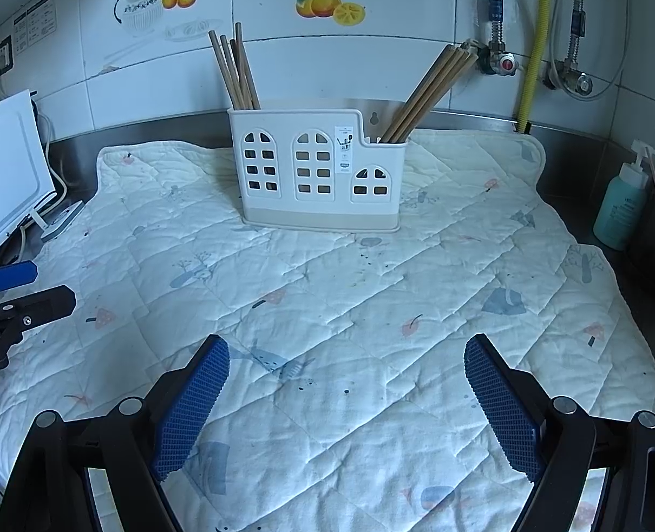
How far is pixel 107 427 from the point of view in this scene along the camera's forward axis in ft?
0.202

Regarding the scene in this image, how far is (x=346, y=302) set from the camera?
295mm

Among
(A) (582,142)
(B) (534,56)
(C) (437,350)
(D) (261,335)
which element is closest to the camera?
(C) (437,350)

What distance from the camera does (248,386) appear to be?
0.753 feet

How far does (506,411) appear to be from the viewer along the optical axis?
70mm

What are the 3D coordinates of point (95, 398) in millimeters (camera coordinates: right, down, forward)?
(-190, 110, 208)

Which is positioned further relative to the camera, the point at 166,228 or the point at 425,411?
the point at 166,228

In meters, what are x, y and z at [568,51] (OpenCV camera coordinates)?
(0.368, -0.327, 0.330)

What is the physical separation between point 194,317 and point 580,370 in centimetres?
33.9

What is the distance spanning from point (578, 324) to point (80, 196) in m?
0.834

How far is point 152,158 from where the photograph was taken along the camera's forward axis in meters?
0.500

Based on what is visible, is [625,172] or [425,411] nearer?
[425,411]

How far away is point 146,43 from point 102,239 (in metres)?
0.334

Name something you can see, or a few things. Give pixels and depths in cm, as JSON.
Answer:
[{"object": "quilted mat", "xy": [346, 314], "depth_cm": 28.4}, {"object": "teal pump bottle", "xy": [624, 206], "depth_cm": 31.3}, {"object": "white utensil holder", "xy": [319, 171], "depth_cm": 34.6}]

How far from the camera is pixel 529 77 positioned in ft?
1.229

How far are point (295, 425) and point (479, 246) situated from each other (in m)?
0.275

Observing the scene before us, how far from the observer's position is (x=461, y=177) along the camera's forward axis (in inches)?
18.43

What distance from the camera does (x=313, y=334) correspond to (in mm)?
267
